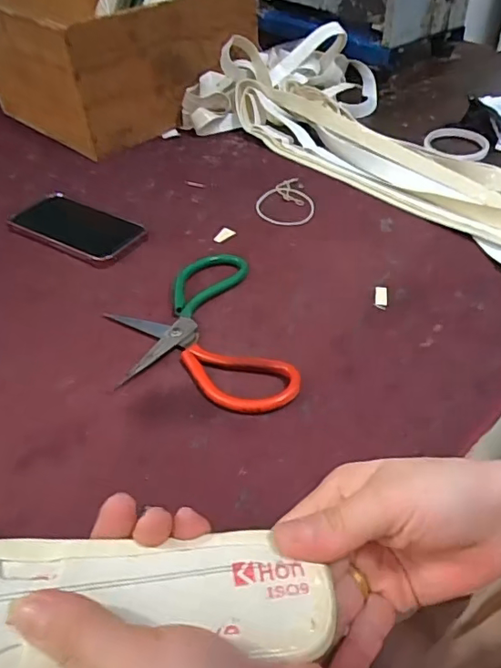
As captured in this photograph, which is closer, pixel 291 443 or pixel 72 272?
pixel 291 443

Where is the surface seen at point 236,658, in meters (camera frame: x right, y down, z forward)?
(-0.005, 0.118, 0.200)

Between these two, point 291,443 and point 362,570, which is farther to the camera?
point 291,443

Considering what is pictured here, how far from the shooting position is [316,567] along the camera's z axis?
24.7 centimetres

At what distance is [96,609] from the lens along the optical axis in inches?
8.22

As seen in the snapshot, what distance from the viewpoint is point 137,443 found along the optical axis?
1.322ft

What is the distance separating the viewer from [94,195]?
2.169 feet

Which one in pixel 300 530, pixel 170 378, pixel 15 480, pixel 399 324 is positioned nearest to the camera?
pixel 300 530

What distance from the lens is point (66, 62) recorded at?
64.6 centimetres

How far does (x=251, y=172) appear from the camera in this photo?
69.4 centimetres

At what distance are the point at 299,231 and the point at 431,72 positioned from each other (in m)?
0.621

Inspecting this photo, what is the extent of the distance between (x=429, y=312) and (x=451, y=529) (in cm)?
28.9

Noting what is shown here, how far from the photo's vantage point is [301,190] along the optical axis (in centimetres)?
66.2

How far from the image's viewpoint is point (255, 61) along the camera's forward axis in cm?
81.5

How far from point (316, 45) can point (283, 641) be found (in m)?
0.805

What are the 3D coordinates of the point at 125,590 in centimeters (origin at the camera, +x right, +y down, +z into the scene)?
(-5.2, 10.7, 23.2)

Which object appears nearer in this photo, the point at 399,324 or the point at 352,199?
the point at 399,324

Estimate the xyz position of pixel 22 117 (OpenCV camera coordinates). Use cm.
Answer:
(-34.7, -33.1, 82.2)

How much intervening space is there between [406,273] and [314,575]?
36.3cm

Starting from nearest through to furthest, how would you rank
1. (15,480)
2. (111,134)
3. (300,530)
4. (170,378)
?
(300,530) → (15,480) → (170,378) → (111,134)

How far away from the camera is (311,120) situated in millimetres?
746

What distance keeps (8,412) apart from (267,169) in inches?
17.37

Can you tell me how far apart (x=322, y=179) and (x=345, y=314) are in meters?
0.254
